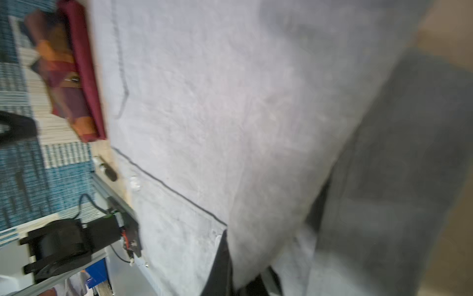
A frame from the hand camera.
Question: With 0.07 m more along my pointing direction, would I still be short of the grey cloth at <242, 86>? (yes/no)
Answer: no

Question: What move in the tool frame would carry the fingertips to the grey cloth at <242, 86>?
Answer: 0.006 m to the right, 0.073 m up, 0.037 m forward

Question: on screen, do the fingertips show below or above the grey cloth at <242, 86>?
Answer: below

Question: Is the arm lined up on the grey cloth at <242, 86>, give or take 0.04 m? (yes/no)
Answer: no

